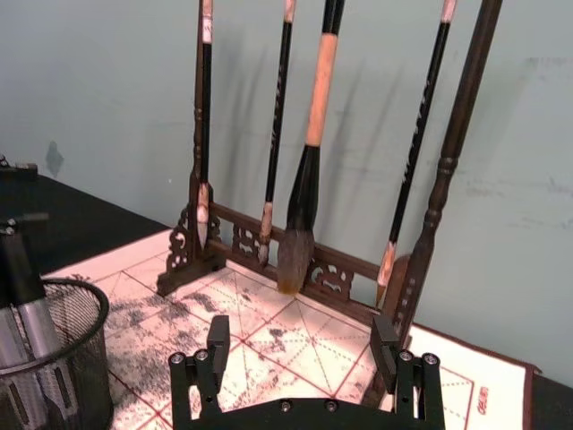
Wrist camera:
* **viewer distance to the tall dark wooden brush rack at (354, 266):** 30.5 centimeters
* **the spot at (166, 373) depth:** 29.7 centimeters
* **the spot at (236, 176) camera depth:** 49.1 centimeters
* **lens-to-spot at (550, 46) distance:** 29.1 centimeters
* **the tall dark wooden brush rack at (354, 266) distance from the spot at (91, 124):** 55.3 centimeters
* **the spot at (447, 349) camera range:** 36.1 centimeters
